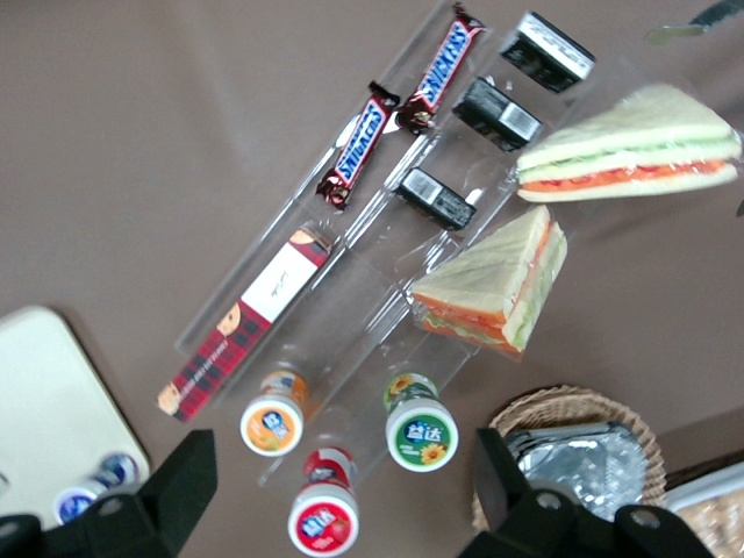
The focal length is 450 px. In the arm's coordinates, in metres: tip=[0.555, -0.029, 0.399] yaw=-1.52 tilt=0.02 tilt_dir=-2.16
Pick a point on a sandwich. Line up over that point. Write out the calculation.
Sandwich: at (659, 142)
Where the gripper would land: (366, 277)
Gap right in the image ≈ 0.219 m
Gap up in the image ≈ 0.124 m
Image right, in the arm's axes = (cos(yaw), sin(yaw)) = (cos(-1.52), sin(-1.52)) = (0.051, -0.999)
Image up, in the arm's axes = (-sin(yaw), cos(yaw)) = (0.999, 0.051)
Move = gap right × image right + gap up × image up = 0.219 × (0.051, -0.999) + 0.124 × (0.999, 0.051) = (0.135, -0.212) m
New position = tip + move = (0.555, -0.029) + (0.135, -0.212) = (0.690, -0.241) m
Distance to move = √(0.135² + (-0.212)²) = 0.251 m
Lined up to begin with (within 0.02 m)? 0.251 ≥ 0.02, so no
